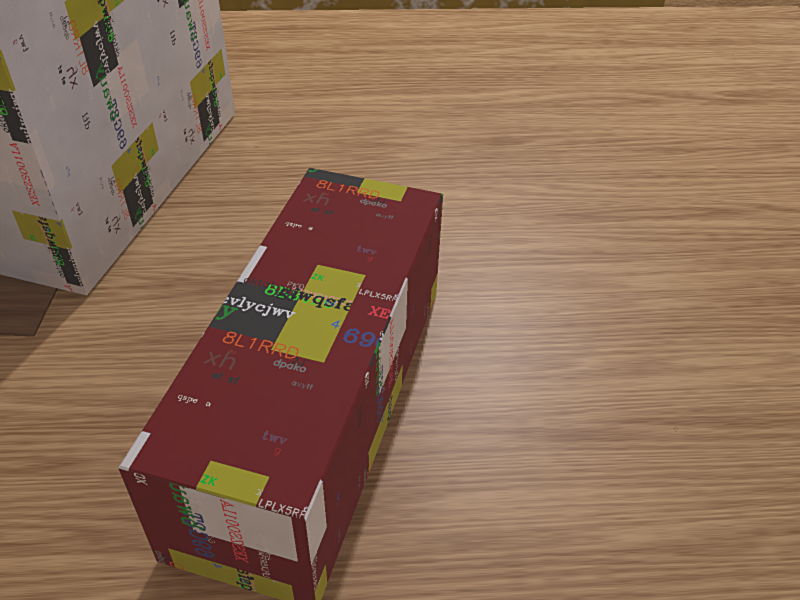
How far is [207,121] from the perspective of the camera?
0.55 metres

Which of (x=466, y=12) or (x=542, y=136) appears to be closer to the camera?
(x=542, y=136)

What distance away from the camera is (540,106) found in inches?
23.82

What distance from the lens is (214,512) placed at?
295 millimetres

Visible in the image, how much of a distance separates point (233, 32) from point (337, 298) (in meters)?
0.41

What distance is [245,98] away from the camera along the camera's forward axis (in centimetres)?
60.5

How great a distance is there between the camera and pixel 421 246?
0.38m

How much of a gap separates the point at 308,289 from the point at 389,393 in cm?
6.6

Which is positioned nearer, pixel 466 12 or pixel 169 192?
pixel 169 192

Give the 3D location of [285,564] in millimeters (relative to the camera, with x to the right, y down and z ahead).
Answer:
(-44, 101, 309)

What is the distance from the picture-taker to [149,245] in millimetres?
487

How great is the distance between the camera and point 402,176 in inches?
21.29

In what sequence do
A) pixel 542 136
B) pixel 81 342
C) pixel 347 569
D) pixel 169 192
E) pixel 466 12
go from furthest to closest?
1. pixel 466 12
2. pixel 542 136
3. pixel 169 192
4. pixel 81 342
5. pixel 347 569

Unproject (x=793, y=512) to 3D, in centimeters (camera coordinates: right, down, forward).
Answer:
(17.9, 9.7, 36.7)

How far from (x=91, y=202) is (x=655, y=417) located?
0.32 meters

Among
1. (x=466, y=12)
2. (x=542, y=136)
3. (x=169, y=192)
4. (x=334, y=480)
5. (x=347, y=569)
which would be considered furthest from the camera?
(x=466, y=12)

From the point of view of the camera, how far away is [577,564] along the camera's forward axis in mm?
348

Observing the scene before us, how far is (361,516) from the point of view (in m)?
0.36

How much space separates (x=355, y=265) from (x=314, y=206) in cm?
4.8

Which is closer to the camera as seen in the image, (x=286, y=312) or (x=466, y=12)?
(x=286, y=312)

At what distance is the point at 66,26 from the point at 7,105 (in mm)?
50

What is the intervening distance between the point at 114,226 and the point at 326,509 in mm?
242

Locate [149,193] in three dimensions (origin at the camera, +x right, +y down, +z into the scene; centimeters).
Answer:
(-15.3, -6.5, 49.5)
